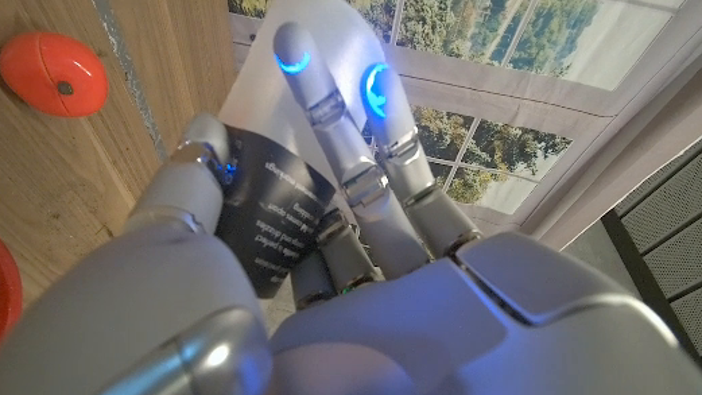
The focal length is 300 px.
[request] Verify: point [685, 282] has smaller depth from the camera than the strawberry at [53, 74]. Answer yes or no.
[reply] no
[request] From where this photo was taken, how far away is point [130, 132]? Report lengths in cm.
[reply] The depth is 36.3 cm.
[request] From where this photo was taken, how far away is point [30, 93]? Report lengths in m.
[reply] It's roughly 0.226 m from the lens.
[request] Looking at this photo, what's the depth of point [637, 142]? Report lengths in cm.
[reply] I'd say 57.1 cm.
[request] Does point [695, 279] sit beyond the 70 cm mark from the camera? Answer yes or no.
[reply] yes
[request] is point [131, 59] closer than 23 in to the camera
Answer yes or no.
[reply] yes
